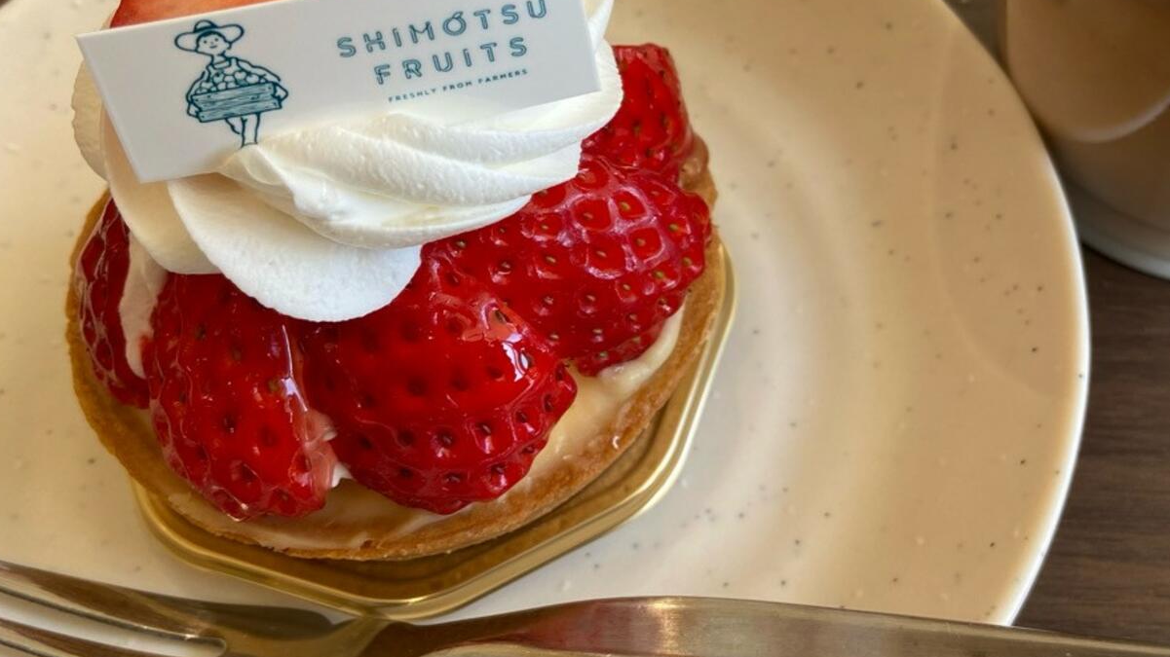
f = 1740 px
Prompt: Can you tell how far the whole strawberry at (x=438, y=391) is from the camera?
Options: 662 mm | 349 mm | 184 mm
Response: 184 mm

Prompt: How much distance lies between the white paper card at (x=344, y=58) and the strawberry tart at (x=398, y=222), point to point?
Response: 18 mm

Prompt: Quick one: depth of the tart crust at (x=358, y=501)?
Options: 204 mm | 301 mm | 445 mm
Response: 204 mm

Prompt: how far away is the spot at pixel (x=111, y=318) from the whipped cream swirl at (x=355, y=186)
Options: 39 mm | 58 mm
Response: 39 mm

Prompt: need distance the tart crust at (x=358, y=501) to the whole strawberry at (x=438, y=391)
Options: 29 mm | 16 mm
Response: 29 mm

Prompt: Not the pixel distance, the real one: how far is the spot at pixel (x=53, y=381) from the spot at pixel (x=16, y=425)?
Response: 7 mm

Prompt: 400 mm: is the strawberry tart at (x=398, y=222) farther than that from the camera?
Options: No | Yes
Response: No

